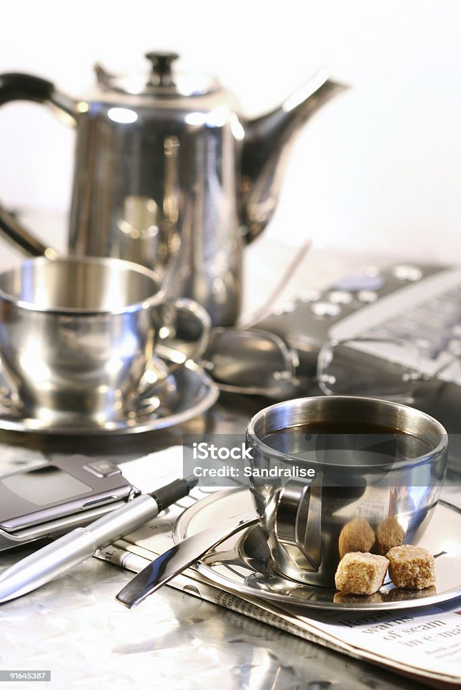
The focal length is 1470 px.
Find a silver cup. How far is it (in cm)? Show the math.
Location: (343, 479)
Edges: (258, 513), (445, 434)
Apparent size = √((445 − 258)² + (513 − 434)²) = 203 px
Actual size ≈ 8.2 cm
Depth = focal length × actual size ÷ apparent size = 1470 × 8.2 ÷ 203 = 59.4 cm
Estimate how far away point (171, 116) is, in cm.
89.5
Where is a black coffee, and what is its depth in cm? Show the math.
Location: (348, 443)
Edges: (262, 439), (434, 447)
Apparent size = √((434 − 262)² + (447 − 439)²) = 172 px
Actual size ≈ 7.3 cm
Depth = focal length × actual size ÷ apparent size = 1470 × 7.3 ÷ 172 = 62.4 cm
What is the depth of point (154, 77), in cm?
91.7
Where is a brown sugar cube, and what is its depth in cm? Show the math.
Location: (361, 573)
Edges: (335, 580), (388, 564)
Apparent size = √((388 − 335)² + (580 − 564)²) = 55 px
Actual size ≈ 2.2 cm
Depth = focal length × actual size ÷ apparent size = 1470 × 2.2 ÷ 55 = 58.8 cm
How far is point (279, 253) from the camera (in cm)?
127.6
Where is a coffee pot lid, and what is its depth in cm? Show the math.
Location: (158, 79)
Edges: (97, 77), (217, 81)
Apparent size = √((217 − 97)² + (81 − 77)²) = 120 px
Actual size ≈ 7.4 cm
Depth = focal length × actual size ÷ apparent size = 1470 × 7.4 ÷ 120 = 90.7 cm
